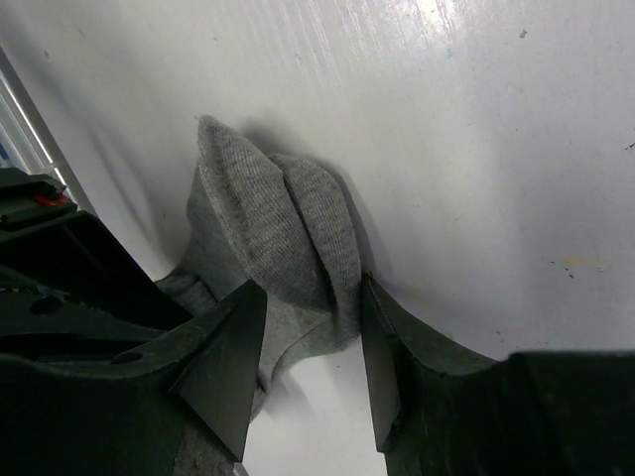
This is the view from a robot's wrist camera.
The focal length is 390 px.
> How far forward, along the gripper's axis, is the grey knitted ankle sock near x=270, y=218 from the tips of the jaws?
7 mm
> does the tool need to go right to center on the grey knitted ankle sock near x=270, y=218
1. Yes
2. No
2. No
